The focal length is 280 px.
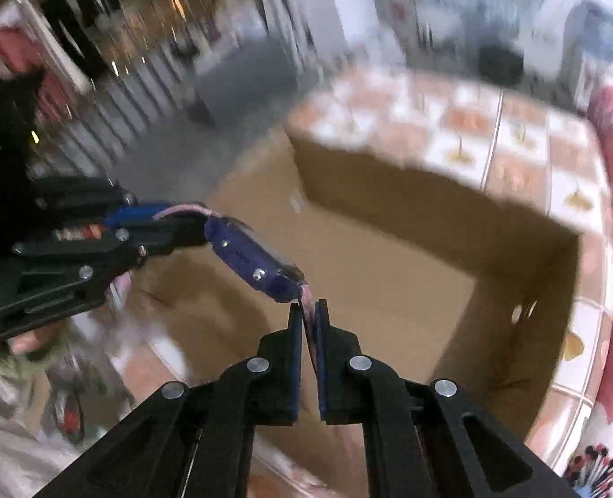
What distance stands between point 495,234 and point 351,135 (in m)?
0.288

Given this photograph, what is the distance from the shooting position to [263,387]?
0.075 m

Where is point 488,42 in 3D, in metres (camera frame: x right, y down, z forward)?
(1.120, -1.254, 1.039)

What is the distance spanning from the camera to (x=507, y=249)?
194 millimetres

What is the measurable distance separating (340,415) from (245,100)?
166.2 cm

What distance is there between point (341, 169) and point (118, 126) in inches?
97.00

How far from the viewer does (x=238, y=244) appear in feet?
0.380

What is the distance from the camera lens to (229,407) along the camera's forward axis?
2.43 inches

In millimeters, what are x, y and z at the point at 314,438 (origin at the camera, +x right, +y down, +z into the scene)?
(7, 175, 211)

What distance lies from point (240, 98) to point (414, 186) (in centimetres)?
149.5

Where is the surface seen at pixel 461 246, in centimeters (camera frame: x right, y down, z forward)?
(14.7, -0.2, 23.2)

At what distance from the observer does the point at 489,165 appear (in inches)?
11.99

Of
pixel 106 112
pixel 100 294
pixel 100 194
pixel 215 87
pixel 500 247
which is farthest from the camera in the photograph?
pixel 106 112

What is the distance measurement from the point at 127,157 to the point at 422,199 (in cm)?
234.7

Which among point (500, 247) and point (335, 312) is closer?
point (500, 247)

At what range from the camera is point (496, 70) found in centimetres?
100.3

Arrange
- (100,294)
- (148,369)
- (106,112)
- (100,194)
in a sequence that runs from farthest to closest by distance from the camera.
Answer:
(106,112) > (148,369) > (100,194) > (100,294)

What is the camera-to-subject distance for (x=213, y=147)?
4.632 feet

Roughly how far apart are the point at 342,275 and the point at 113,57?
255.7 centimetres

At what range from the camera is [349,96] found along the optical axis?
473 mm

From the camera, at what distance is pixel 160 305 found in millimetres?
338

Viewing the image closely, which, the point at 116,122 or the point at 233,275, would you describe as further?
the point at 116,122

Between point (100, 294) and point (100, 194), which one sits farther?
point (100, 194)
